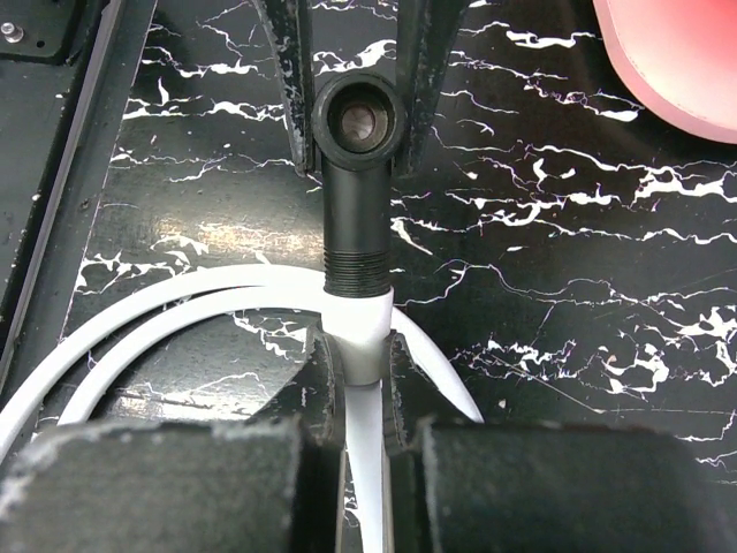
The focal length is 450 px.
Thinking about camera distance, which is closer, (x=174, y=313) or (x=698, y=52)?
(x=174, y=313)

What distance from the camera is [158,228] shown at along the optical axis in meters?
0.31

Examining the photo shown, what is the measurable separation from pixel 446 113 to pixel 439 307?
14.3 centimetres

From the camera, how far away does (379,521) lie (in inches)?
6.18

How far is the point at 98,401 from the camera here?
28.4cm

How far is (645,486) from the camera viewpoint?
0.101 ft

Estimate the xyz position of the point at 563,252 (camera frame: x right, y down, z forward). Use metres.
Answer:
(0.129, -0.019, 0.304)

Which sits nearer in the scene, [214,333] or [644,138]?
[214,333]

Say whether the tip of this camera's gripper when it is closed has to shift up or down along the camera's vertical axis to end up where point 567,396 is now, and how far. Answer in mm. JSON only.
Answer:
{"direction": "down", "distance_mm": 53}

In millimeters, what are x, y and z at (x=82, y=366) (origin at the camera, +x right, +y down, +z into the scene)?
(-187, 55, 288)

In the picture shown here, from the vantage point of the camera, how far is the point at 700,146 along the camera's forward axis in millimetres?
322

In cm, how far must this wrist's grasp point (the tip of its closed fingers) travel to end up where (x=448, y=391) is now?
12.9

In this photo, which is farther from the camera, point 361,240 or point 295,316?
point 295,316

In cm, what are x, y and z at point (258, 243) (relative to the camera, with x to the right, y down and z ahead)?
(-7.8, -2.6, 30.6)

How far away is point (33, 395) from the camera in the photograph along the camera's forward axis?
272 millimetres

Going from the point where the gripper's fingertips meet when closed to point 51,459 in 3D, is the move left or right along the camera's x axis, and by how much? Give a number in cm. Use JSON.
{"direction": "left", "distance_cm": 2.2}

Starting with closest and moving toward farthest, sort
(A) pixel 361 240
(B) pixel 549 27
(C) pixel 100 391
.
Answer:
(A) pixel 361 240 → (C) pixel 100 391 → (B) pixel 549 27

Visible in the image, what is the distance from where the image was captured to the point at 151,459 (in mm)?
33

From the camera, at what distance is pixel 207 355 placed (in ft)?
0.95

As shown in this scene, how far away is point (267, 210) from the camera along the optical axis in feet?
1.02

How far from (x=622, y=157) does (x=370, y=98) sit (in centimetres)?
28.1

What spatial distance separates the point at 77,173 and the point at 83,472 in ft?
1.19

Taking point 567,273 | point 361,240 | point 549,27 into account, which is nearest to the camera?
point 361,240

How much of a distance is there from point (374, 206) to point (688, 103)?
0.29 meters

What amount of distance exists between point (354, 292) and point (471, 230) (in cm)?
19.6

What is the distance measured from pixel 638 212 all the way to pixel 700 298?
7.0 cm

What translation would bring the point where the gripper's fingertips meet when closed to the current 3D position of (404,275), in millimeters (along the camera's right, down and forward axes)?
(23, -23, 152)
